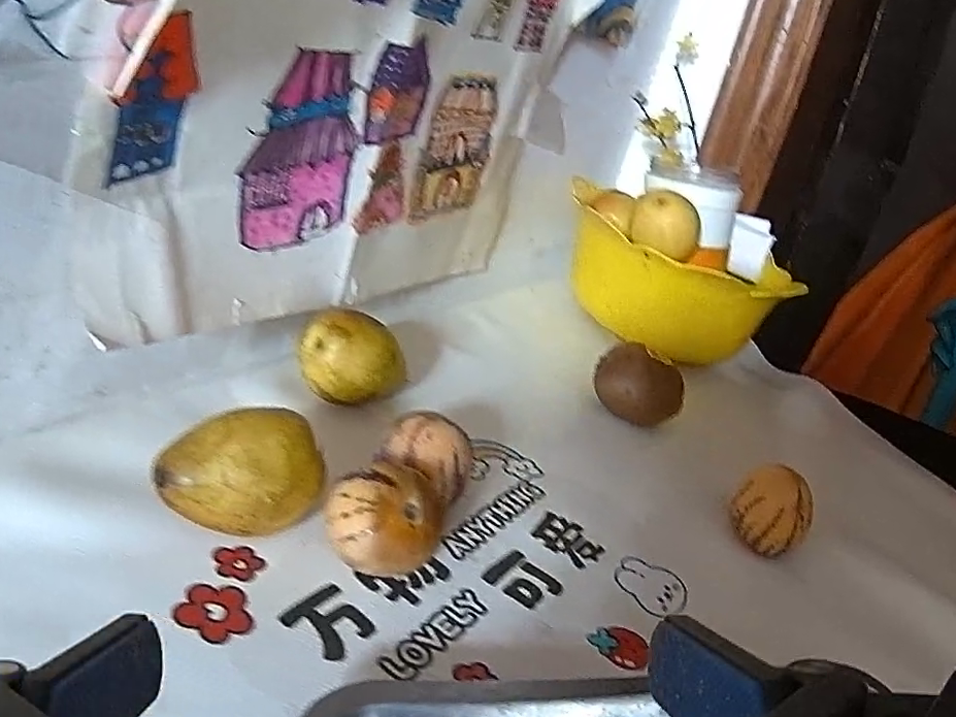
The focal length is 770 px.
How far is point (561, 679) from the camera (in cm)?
30.6
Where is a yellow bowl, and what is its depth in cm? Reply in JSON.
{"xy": [693, 315], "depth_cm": 56.0}
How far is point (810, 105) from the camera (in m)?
0.681
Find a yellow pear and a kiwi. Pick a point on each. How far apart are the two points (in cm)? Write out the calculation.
Yellow pear: pixel (245, 473), depth ≈ 29.7 cm
Kiwi: pixel (641, 389), depth ≈ 49.0 cm
Gap in the image plane ≈ 22.5 cm
Depth gap = 49.0 - 29.7 = 19.3 cm
Distance = sqrt(gap in the image plane^2 + depth gap^2) = sqrt(22.5^2 + 19.3^2) = 29.6 cm
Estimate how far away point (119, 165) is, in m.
0.305
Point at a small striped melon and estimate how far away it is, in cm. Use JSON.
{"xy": [772, 501], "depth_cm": 40.3}
